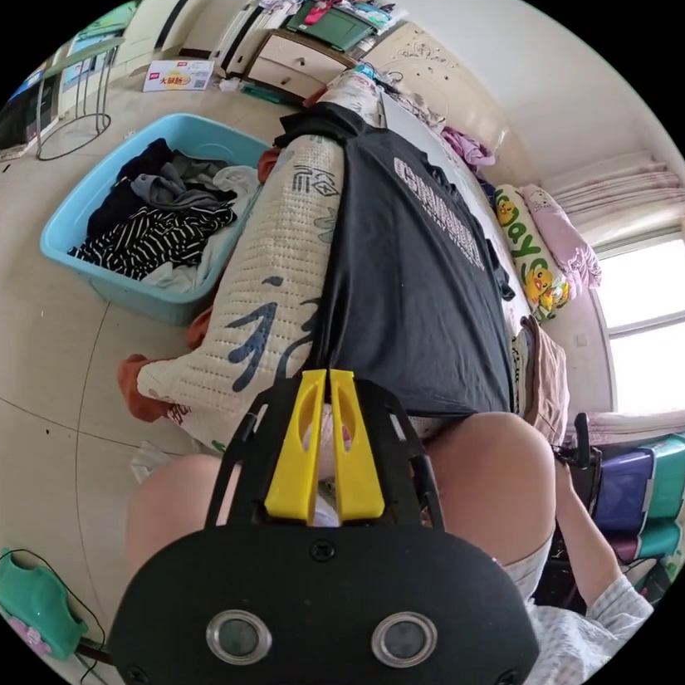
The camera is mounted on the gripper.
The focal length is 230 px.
[INFO] distance from camera to pixel column 365, row 257: 23.9 cm
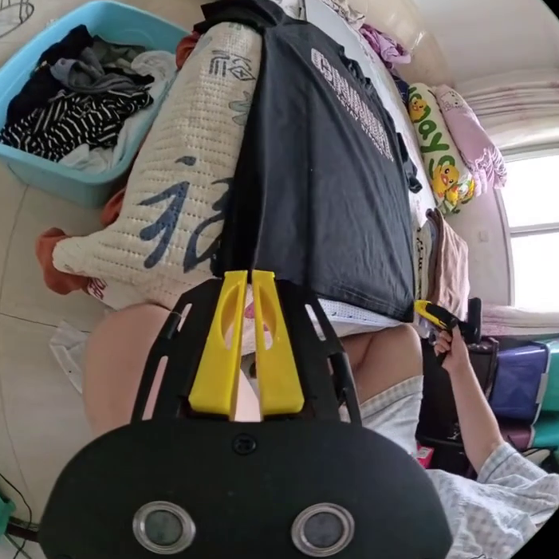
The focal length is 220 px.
[INFO] distance from camera to pixel column 401, row 170: 54.4 cm
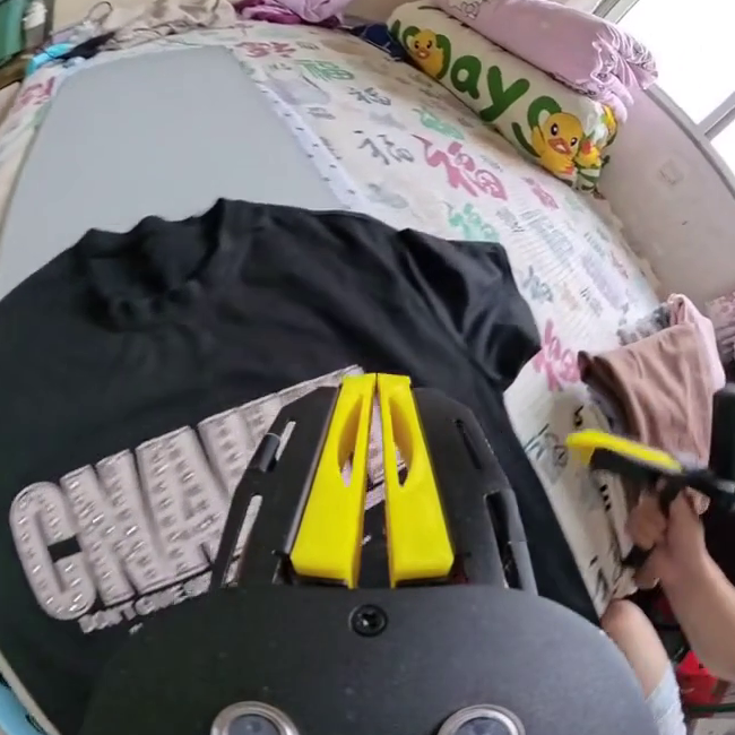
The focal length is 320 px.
[INFO] distance from camera to pixel column 473, row 303: 36.6 cm
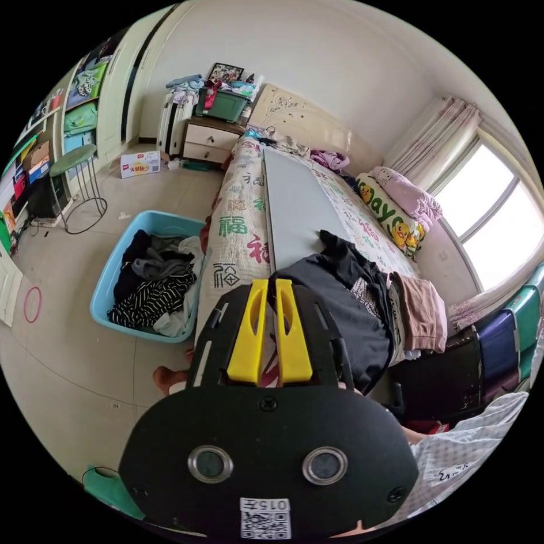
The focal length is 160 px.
[INFO] distance from camera to pixel column 159, row 320: 48.2 cm
